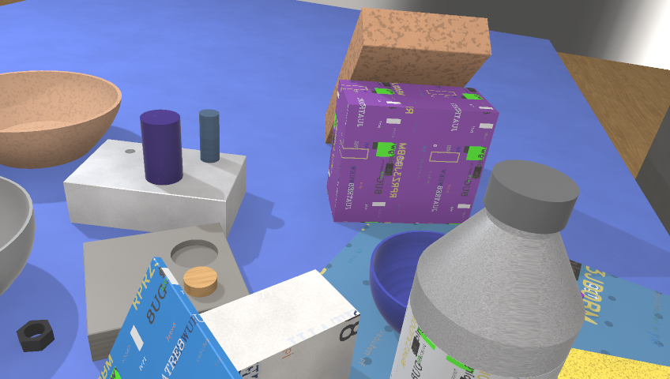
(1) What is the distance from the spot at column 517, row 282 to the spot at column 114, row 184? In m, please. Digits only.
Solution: 0.30
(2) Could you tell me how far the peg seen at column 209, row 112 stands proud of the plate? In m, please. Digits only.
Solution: 0.04
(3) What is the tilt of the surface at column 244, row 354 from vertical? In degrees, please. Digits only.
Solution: 90
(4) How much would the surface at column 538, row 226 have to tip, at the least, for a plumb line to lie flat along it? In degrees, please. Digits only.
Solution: 0
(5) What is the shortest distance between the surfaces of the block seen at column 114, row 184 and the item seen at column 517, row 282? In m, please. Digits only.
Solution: 0.18
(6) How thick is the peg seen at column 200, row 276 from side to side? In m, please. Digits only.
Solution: 0.02
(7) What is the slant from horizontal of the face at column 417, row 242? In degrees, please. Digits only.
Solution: 84
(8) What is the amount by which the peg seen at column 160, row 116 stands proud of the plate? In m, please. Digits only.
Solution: 0.05
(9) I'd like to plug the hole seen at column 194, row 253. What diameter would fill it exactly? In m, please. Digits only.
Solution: 0.03
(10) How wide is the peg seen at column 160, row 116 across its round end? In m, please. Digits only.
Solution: 0.03
